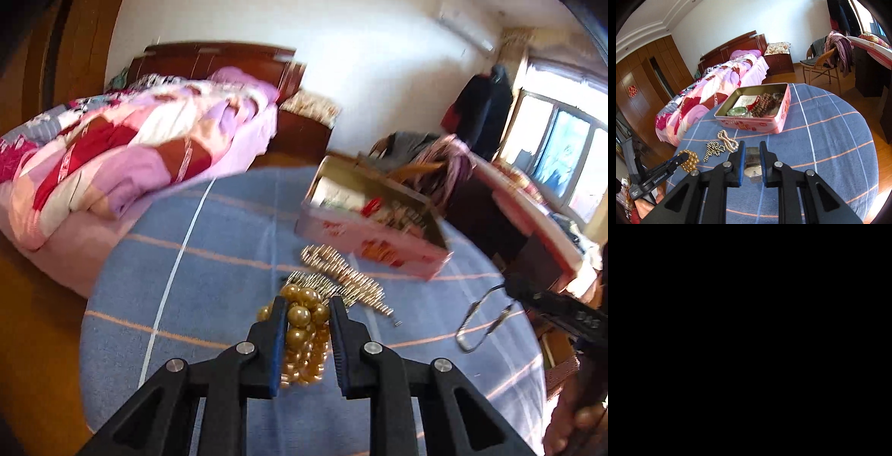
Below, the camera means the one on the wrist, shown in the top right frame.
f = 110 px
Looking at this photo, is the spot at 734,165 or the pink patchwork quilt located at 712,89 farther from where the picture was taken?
The pink patchwork quilt located at 712,89
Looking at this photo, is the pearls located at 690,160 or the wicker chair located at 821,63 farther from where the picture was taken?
The wicker chair
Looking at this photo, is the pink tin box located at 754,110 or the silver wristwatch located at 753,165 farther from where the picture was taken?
The pink tin box
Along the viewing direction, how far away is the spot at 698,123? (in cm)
38.9 centimeters
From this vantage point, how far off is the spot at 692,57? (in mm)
2622 millimeters
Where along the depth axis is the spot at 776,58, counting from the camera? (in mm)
1784 millimeters
